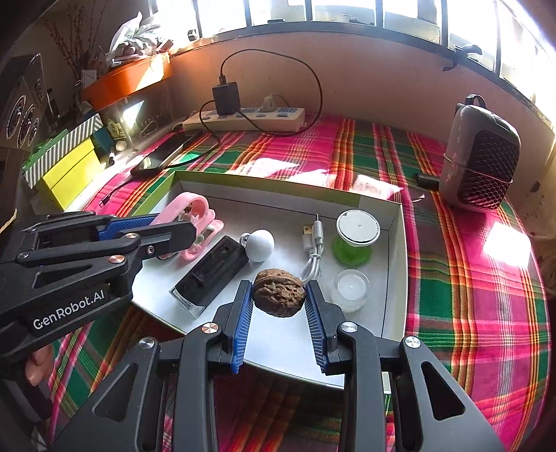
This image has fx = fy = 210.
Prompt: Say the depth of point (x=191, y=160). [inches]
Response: 12.1

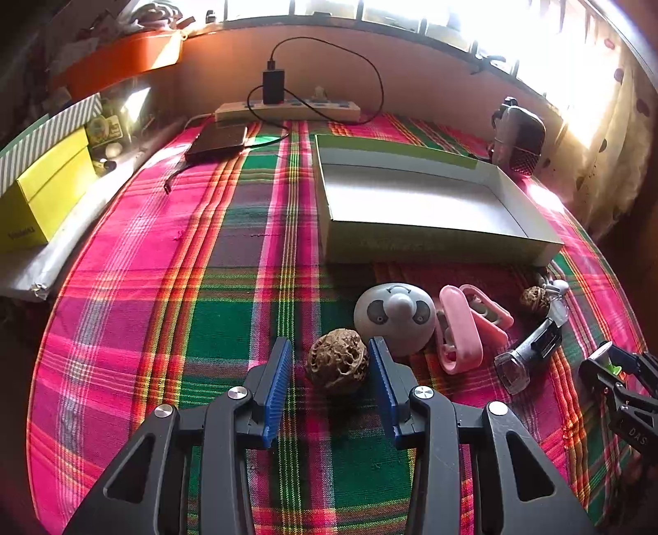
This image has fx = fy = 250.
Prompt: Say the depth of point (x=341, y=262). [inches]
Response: 6.5

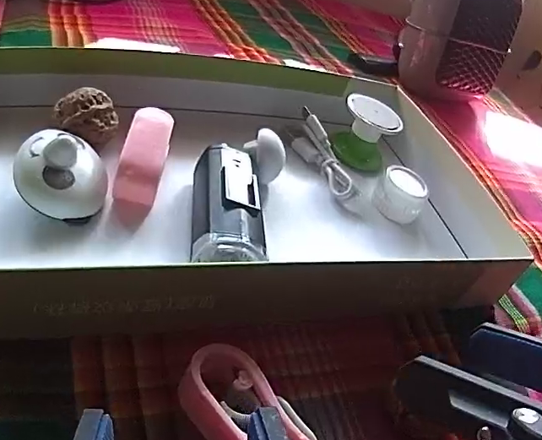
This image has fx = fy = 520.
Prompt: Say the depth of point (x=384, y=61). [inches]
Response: 17.7

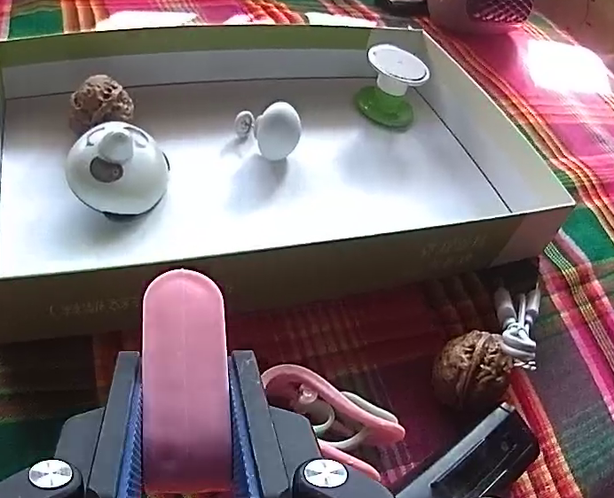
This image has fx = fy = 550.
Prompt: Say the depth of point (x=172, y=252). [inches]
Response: 8.0

